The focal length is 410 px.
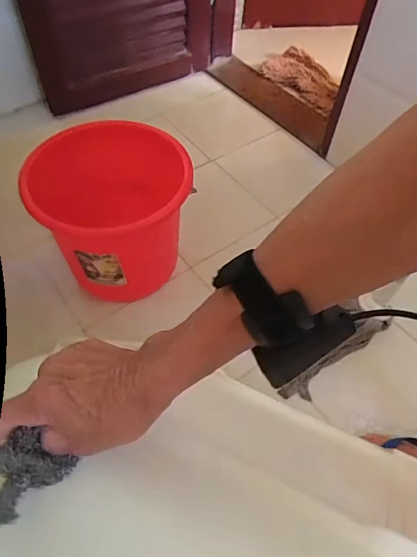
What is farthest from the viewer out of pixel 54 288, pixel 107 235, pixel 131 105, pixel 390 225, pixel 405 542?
pixel 131 105

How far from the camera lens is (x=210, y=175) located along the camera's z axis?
1.227 m

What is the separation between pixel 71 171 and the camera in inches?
31.82

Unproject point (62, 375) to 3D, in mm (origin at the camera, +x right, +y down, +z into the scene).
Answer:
(-100, 66, 280)

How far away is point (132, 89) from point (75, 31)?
0.809 feet

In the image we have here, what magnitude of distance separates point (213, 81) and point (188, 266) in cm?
79.4

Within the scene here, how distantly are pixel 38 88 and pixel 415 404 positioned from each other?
134.3 cm

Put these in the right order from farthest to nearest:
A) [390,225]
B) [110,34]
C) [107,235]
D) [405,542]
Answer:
[110,34], [107,235], [405,542], [390,225]

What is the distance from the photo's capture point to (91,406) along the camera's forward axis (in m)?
0.264

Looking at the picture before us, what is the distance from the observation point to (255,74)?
150.1 cm

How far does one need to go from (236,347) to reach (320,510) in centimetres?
13.2

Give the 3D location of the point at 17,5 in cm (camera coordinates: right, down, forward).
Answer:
(-48.9, -69.9, 104.7)

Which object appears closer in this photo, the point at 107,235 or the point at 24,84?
the point at 107,235

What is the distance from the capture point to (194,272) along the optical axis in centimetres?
101.6

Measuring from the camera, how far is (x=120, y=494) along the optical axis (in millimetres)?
312

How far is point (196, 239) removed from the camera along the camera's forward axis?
106.1 centimetres

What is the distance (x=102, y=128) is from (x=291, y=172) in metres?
0.644

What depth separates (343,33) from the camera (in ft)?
5.766

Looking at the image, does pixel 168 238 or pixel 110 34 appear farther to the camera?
pixel 110 34

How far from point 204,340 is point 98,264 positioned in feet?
2.023

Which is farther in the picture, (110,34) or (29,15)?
(110,34)

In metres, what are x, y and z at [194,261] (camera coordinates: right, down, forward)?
(-0.035, -0.044, 1.042)

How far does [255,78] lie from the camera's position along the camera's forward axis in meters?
1.483
